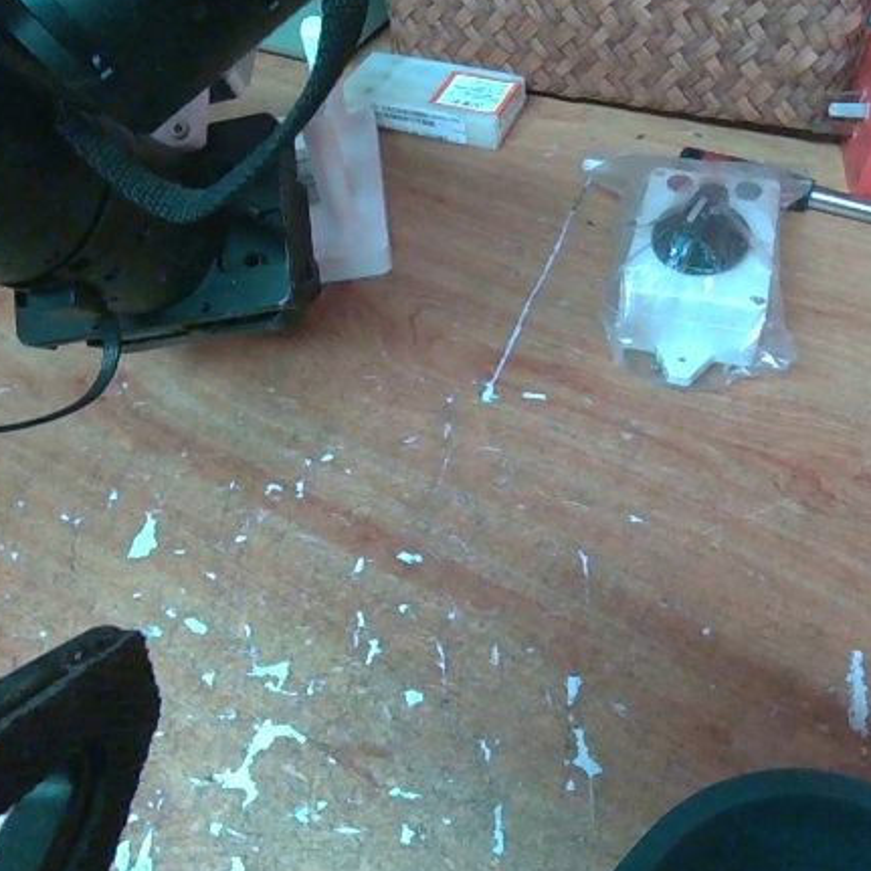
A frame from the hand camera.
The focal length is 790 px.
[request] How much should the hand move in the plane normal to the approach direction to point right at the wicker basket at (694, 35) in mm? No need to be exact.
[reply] 82 mm to the right; 55 mm up
